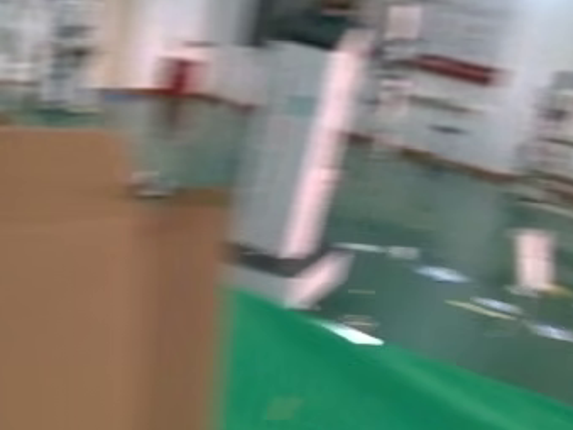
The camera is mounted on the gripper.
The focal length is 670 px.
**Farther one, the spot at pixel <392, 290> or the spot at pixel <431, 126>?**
spot at pixel <431, 126>

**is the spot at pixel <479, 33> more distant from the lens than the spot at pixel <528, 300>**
Yes

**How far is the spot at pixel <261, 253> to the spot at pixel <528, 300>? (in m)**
1.84

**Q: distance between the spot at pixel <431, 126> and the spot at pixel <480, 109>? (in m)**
0.50

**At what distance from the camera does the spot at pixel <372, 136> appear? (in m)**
6.85

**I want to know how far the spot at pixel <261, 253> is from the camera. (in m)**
2.70

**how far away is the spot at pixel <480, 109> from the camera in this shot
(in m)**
6.67

